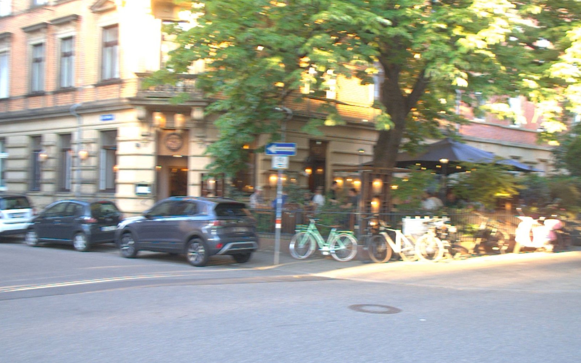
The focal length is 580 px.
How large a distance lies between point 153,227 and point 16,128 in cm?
1368

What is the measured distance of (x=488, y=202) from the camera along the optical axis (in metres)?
18.7

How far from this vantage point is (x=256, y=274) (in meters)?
12.2

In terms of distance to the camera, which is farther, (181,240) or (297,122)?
(297,122)

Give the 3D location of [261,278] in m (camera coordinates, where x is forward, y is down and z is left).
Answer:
(11.69, 1.86, 0.59)

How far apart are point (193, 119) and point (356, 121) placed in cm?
748

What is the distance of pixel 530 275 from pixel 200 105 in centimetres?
1128

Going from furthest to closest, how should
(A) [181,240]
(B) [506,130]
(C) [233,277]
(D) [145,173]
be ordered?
1. (B) [506,130]
2. (D) [145,173]
3. (A) [181,240]
4. (C) [233,277]

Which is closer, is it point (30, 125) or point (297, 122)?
point (297, 122)

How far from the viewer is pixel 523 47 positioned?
39.9 feet

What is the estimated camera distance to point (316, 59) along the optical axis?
10359 millimetres

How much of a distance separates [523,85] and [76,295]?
946 centimetres

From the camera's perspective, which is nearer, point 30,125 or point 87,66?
point 87,66

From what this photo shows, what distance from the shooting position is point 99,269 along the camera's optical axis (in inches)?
475

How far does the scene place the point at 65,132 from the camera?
22.8 meters

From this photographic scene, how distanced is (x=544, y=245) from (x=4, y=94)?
22783mm

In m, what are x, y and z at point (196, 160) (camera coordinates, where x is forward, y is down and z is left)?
(20.28, -0.71, 3.30)

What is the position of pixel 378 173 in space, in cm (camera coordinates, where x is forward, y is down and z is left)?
(1762, -24, -268)

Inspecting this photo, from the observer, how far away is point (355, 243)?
50.1ft

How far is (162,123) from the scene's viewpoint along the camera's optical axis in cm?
1947

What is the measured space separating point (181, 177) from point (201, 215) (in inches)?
528

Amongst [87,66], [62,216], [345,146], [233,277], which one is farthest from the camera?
[345,146]

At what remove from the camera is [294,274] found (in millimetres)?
12525
